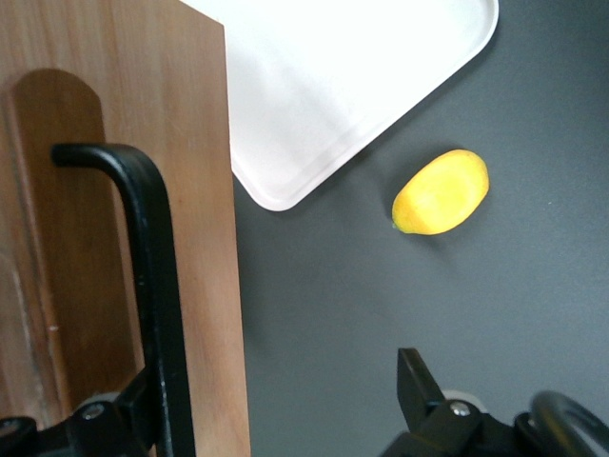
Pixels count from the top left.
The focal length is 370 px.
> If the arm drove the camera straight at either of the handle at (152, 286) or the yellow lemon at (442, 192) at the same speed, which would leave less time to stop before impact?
the handle
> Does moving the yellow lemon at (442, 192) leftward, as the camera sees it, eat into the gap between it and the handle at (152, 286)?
yes
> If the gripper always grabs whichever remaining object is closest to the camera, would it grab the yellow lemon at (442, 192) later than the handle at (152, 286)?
yes
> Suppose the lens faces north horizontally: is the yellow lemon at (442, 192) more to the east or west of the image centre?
east
